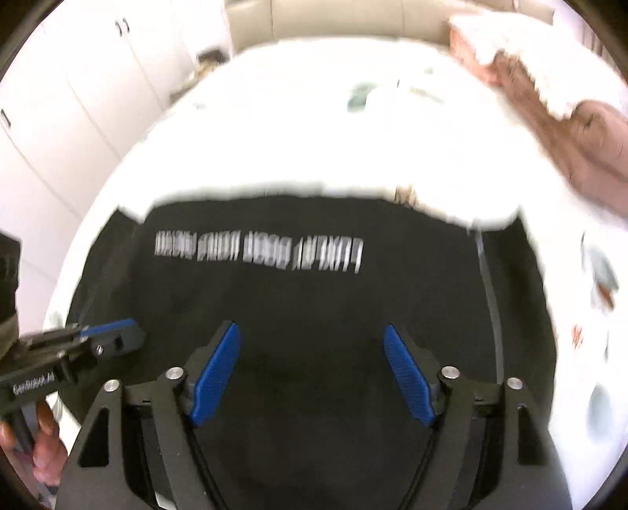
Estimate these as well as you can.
> The bed located at (x=314, y=130) — depth, in centimetres?
35.3
> Is distance camera to the spot at (x=482, y=121) smaller than 16 centimeters? Yes or no?
No
> What is the direct line distance between the bed located at (x=314, y=130) and the spot at (x=482, y=121), in centimetres?
34.4
> Looking at this photo, what's the depth of the spot at (x=225, y=155), in centimetres?
35.4
> Farther one, the spot at (x=140, y=106) or the spot at (x=409, y=97)?
spot at (x=140, y=106)
> Tell me the distance between the spot at (x=428, y=185) and the spot at (x=189, y=148). Report lengths in centimetres.
43.0
> distance from camera to the spot at (x=189, y=148), in centimetres?
39.3
> Compute the depth of the spot at (x=428, y=185) in camera coordinates. Report lengths in centimetres.
26.4
